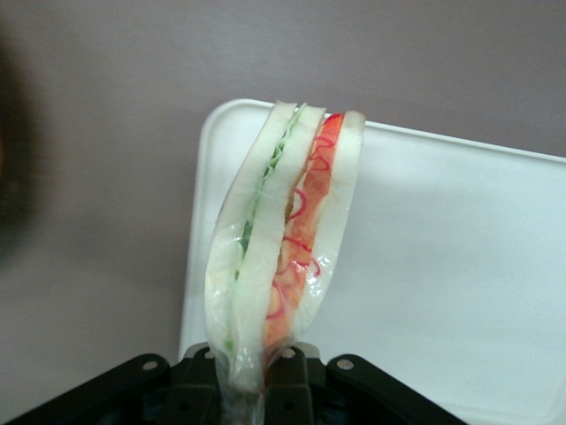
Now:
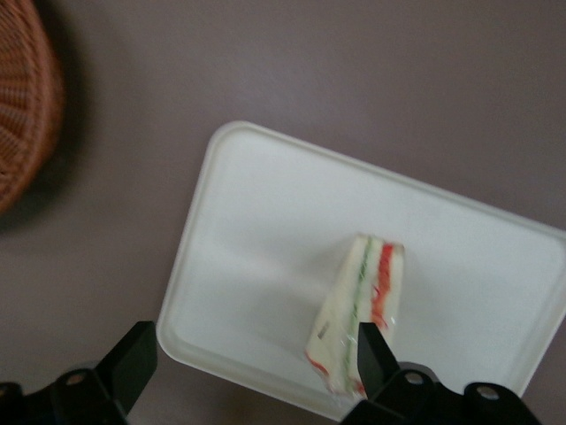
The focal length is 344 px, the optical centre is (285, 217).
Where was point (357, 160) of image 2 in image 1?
[397, 129]
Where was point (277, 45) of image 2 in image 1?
out of view
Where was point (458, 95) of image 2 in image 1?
[520, 22]
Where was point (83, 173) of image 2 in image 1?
[55, 198]
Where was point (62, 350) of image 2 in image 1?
hidden
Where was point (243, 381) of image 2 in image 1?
hidden
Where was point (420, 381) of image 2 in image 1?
on the gripper
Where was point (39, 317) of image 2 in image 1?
[44, 370]
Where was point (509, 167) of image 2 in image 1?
out of view
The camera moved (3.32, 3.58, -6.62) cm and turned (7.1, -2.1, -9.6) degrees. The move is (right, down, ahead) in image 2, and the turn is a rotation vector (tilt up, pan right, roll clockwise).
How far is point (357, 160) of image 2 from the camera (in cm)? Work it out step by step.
Same point in image 1: (397, 129)
Lens distortion: small
Corrected for the turn = (397, 129) rotated by (-7.1, 2.1, 9.6) degrees = (418, 193)
Disparity in x = 418 − 357 = 61 px
Pixels from centre = 418 − 285 = 133 px
Depth = (focal length × move right − pixels from centre × move ahead) ÷ disparity = (344 × 3.32 − 133 × (-6.62)) ÷ 61 = (1142.08 − (-880.46)) ÷ 61 = 2022.54 ÷ 61 = 33.2 cm
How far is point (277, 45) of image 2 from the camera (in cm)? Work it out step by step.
Same point in image 1: out of view, so can't triangulate
Estimated depth ≈ 32.3 cm
